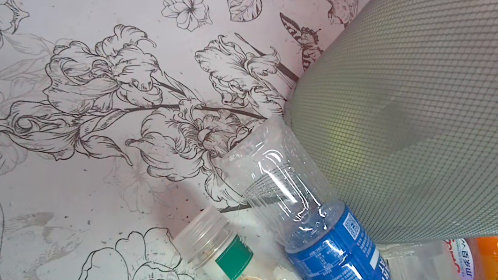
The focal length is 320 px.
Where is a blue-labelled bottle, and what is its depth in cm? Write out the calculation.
Pixel: (325, 244)
Endpoints: (290, 260), (352, 213)
Span in pixels = sqrt((352 - 290)^2 + (260 - 213)^2) = 78 px
Real span: about 6.3 cm
Distance = focal length * real span / span in pixels = 320 * 6.3 / 78 = 25.8 cm
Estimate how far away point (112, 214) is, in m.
0.236
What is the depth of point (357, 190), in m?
0.273
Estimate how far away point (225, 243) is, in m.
0.211
